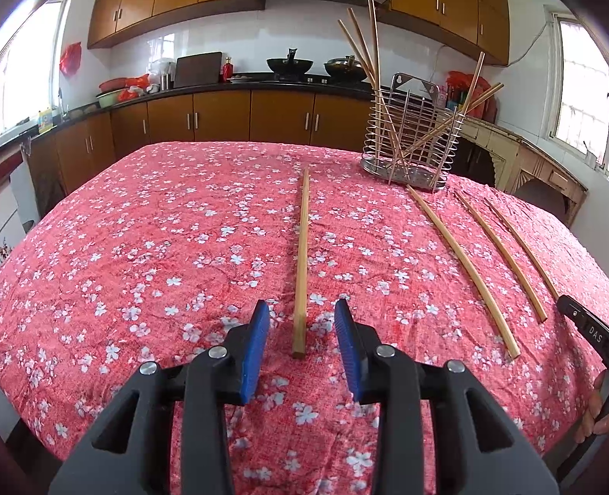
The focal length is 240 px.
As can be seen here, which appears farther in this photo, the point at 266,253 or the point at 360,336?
the point at 266,253

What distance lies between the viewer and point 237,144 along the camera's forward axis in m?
0.400

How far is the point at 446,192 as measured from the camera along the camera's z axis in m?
0.330

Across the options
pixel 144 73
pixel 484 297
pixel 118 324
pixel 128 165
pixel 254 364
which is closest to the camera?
pixel 254 364

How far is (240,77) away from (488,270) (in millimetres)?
1904

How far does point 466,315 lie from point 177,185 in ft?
1.031

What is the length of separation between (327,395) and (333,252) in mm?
106

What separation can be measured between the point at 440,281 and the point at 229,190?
224 mm

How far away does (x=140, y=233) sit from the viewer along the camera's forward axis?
17.2 centimetres

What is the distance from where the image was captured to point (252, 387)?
0.236 feet

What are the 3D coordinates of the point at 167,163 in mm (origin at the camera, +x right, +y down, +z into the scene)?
(-212, -130, 308)

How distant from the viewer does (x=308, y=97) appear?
116.6cm

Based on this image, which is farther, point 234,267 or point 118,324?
point 234,267

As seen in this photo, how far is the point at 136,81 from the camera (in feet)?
4.147

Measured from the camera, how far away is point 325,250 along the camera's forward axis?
180 mm

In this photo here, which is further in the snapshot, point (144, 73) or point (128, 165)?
point (144, 73)

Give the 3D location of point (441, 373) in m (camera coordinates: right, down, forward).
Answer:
(0.048, 0.044, 0.064)

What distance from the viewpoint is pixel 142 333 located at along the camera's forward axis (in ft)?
0.340

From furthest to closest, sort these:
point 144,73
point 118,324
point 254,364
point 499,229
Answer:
point 144,73
point 499,229
point 118,324
point 254,364

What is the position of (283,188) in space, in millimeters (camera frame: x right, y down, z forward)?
(-23, -66, 260)

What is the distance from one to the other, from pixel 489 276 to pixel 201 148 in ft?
1.492

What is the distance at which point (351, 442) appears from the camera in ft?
0.249

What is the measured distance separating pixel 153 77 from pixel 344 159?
210.9 cm
